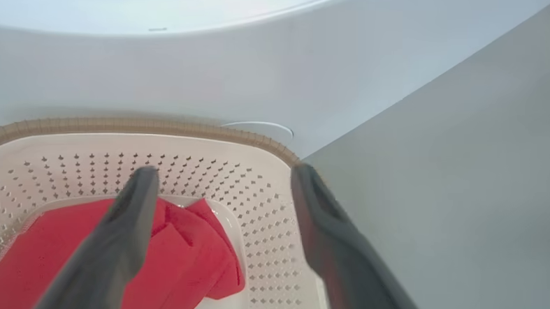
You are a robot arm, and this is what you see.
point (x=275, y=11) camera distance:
18 centimeters.
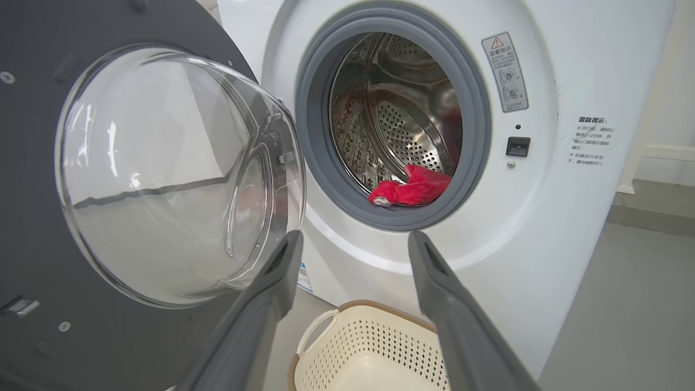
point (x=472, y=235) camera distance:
37 centimeters.
